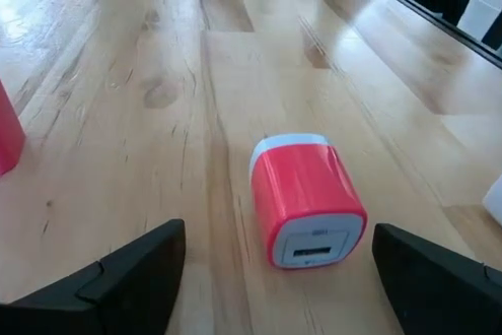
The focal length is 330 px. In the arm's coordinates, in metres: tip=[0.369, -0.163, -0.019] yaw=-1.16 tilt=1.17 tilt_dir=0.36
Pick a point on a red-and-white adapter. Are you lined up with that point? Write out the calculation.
Red-and-white adapter: pixel (306, 203)
Where the gripper would land if lowered straight down: (279, 242)
Error right in the picture ≈ 0.002 m
Error up in the picture ≈ -0.007 m, after correcting for the viewing angle (in raw pixels, the point is above the landing spot)
Picture right, in the arm's axes = (cos(yaw), sin(yaw)) = (cos(-1.16), sin(-1.16)) = (0.399, -0.917)
Picture up, in the arm's axes = (-sin(yaw), cos(yaw)) = (0.917, 0.399)
Move = error right * picture right + error up * picture up = 0.002 * (0.399, -0.917) + (-0.007) * (0.917, 0.399) = (-0.006, -0.005) m
New position = tip + move = (0.369, -0.163) + (-0.006, -0.005) = (0.363, -0.168) m
Distance to move = sqrt((-0.006)^2 + (-0.005)^2) = 0.008 m
Lined up (within 0.02 m)? 0.008 < 0.02, so yes
